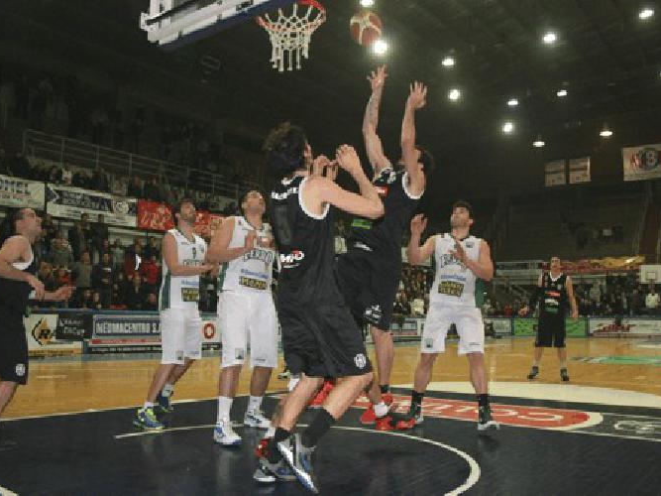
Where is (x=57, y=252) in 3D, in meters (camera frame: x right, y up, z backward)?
(-6.58, -0.11, -15.85)

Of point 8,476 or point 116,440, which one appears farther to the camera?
point 116,440

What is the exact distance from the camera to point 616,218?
35716mm

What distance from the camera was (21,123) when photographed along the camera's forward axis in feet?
66.6

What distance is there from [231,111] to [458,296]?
2251 cm

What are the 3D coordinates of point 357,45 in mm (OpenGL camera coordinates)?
(880, 6675, -21853)

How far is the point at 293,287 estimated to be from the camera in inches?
177

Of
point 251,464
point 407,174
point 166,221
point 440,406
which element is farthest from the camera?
point 166,221

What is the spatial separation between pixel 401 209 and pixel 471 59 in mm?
19405

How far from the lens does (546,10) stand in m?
21.0

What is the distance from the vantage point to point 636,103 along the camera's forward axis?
30672 mm

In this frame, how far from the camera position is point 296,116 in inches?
1074

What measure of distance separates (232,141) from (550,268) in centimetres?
1847

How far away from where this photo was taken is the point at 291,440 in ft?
13.5

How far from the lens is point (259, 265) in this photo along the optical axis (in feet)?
20.9

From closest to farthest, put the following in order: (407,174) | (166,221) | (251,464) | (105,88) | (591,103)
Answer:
(251,464) → (407,174) → (166,221) → (105,88) → (591,103)

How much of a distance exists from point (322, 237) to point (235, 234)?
1976mm

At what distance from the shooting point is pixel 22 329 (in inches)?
218

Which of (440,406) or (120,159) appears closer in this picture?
(440,406)

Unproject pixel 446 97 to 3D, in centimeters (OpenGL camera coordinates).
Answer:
(462, 599, -2653)

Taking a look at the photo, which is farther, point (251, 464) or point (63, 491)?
point (251, 464)

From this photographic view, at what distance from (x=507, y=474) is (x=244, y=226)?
3.30 meters

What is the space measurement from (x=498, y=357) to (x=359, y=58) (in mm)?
11584
